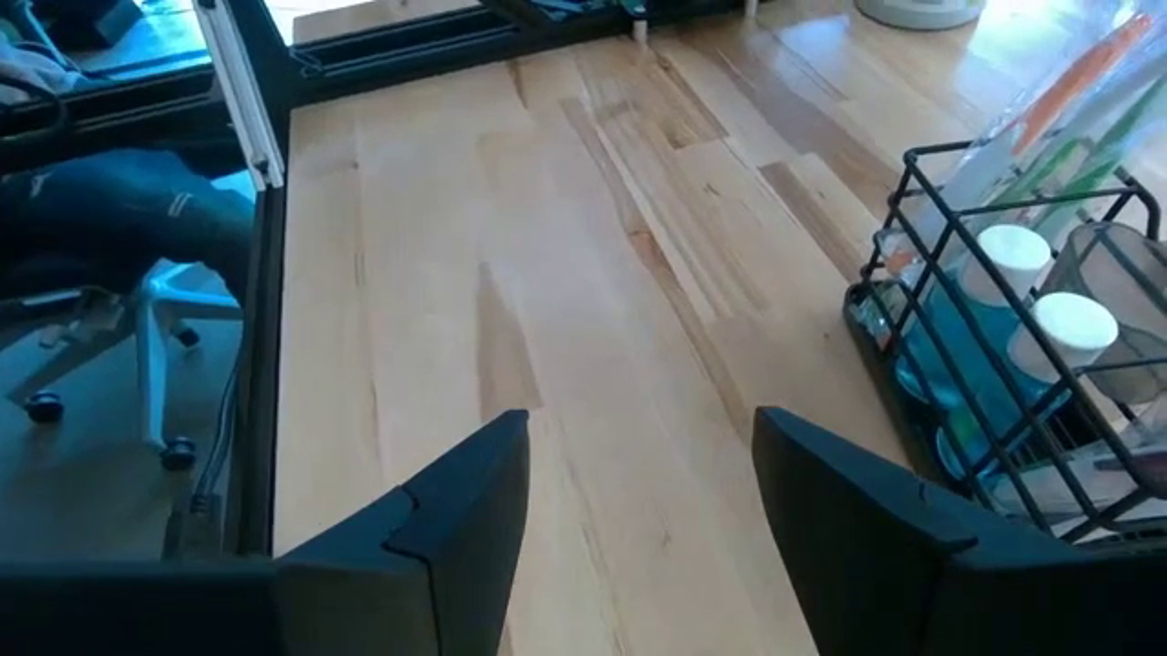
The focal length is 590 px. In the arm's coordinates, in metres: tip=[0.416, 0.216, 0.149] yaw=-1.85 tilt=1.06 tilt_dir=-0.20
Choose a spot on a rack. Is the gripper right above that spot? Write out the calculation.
Rack: pixel (1100, 520)
Going straight down, the gripper lands at: (679, 627)
Gap right in the image: about 0.123 m
Gap up in the image: about 0.008 m
Image right, in the arm's axes = (cos(yaw), sin(yaw)) = (cos(-1.85), sin(-1.85)) = (-0.276, -0.961)
Image up, in the arm's axes = (-sin(yaw), cos(yaw)) = (0.961, -0.276)
Move = gap right * image right + gap up * image up = 0.123 * (-0.276, -0.961) + 0.008 * (0.961, -0.276) = (-0.026, -0.120) m
Goal = tip + move = (0.416, 0.216) + (-0.026, -0.120) = (0.390, 0.096) m
Length of the move = sqrt((-0.026)^2 + (-0.120)^2) = 0.123 m
Lined up (within 0.02 m)? 0.123 >= 0.02, so no
